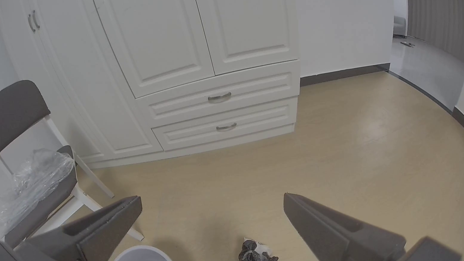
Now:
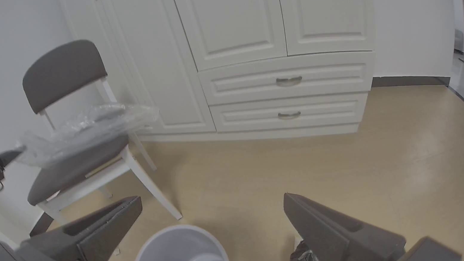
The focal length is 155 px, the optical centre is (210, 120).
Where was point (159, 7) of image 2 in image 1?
[91, 39]
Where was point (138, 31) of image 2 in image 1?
[75, 64]
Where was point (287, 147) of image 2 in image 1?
[230, 155]
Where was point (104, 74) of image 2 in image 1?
[48, 112]
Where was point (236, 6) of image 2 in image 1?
[162, 35]
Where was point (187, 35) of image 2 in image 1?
[120, 65]
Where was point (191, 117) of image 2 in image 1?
[138, 141]
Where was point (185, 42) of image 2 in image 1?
[120, 72]
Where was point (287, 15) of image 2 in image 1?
[211, 39]
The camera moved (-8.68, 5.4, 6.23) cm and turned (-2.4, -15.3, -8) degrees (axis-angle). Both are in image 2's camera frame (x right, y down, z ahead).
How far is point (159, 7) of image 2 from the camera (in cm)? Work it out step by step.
In image 1: (91, 39)
Lens distortion: too large to triangulate
Depth by eye ≈ 56.1 cm
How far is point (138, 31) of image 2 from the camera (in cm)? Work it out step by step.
In image 1: (75, 64)
Lens distortion: too large to triangulate
Depth by eye ≈ 65.0 cm
